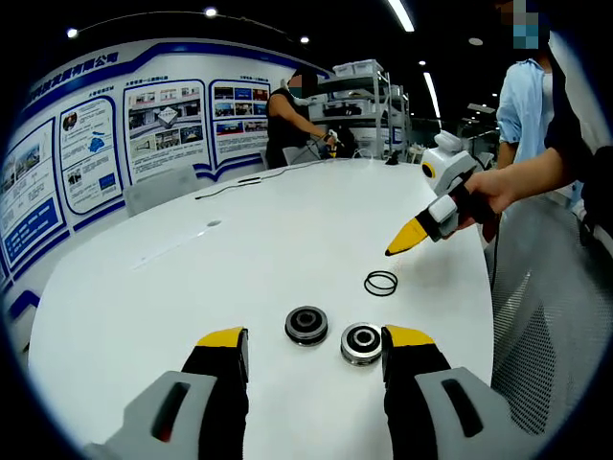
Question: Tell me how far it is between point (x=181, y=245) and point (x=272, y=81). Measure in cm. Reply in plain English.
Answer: The direct distance between point (x=181, y=245) and point (x=272, y=81) works out to 283.2cm.

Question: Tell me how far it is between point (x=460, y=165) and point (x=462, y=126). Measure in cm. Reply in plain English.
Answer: The direct distance between point (x=460, y=165) and point (x=462, y=126) works out to 659.2cm.

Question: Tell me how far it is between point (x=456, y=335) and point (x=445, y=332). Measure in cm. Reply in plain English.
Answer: The direct distance between point (x=456, y=335) and point (x=445, y=332) works out to 1.4cm.

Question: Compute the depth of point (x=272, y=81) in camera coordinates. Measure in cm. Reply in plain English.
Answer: From where the picture was taken, point (x=272, y=81) is about 220.2cm away.

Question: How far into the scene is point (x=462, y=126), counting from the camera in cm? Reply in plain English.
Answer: Relative to the camera, point (x=462, y=126) sits at a depth of 415.9cm.

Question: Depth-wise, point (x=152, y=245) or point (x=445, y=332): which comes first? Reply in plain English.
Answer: Between point (x=445, y=332) and point (x=152, y=245), the nearer to the camera turns out to be point (x=445, y=332).

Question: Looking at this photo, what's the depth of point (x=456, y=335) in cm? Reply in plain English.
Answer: In this image, the depth of point (x=456, y=335) is roughly 16.0cm.

